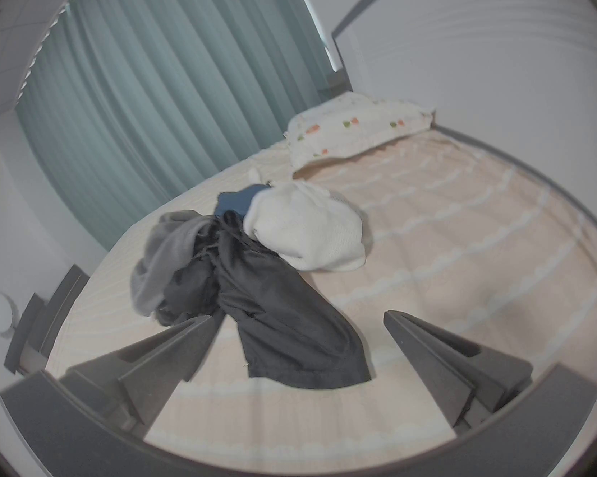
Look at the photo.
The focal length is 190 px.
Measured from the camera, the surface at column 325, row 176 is 451 mm away.
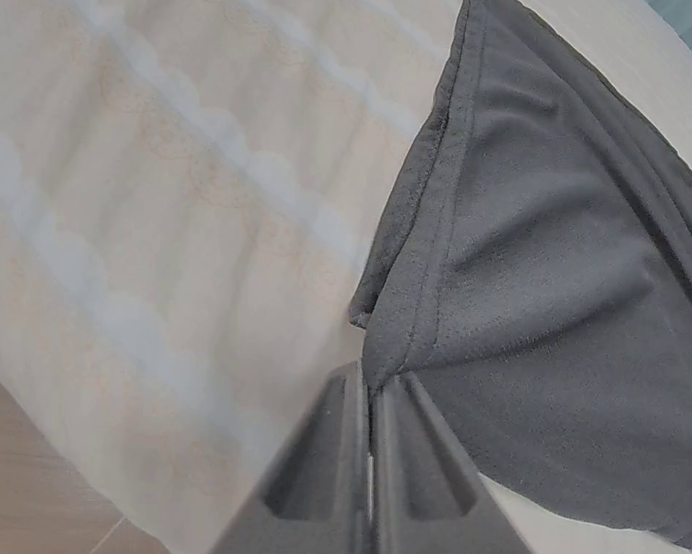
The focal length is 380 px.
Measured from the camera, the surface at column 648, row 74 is 398 mm away.
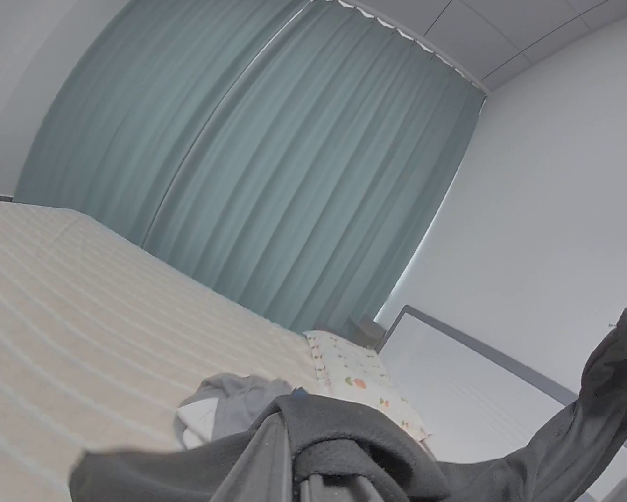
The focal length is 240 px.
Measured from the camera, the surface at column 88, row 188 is 1425 mm away.
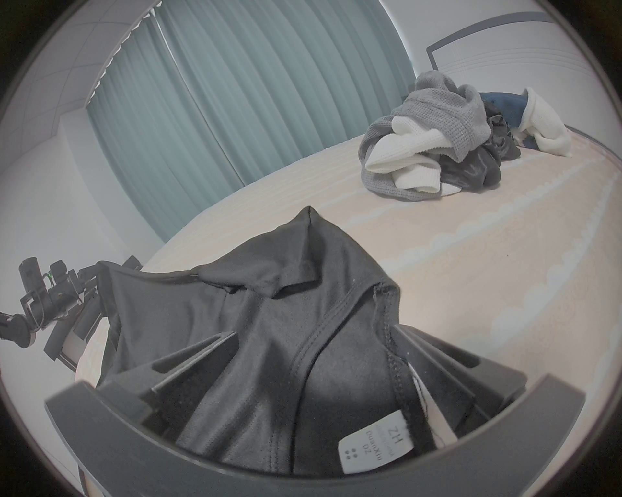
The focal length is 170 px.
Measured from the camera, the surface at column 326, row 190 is 299 mm away.
